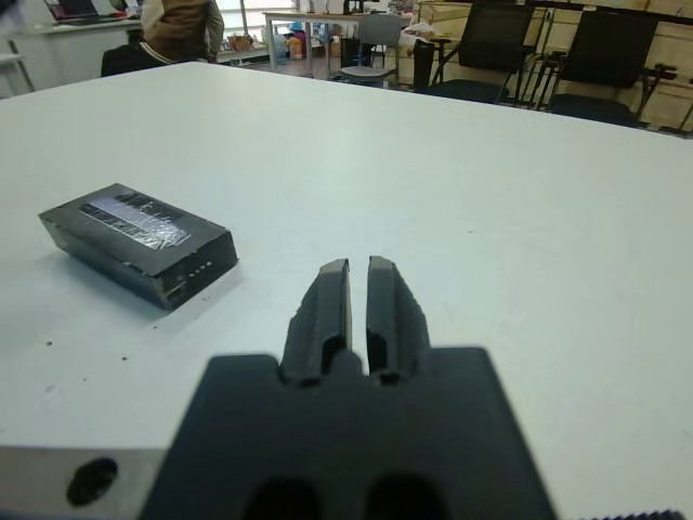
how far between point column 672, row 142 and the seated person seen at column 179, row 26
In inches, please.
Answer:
roughly 94.0 inches
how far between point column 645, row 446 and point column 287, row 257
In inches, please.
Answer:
roughly 8.5 inches
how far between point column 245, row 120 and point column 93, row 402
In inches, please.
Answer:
roughly 18.4 inches
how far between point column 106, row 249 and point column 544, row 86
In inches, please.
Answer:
roughly 128.6 inches
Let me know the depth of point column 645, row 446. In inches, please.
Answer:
roughly 5.3 inches
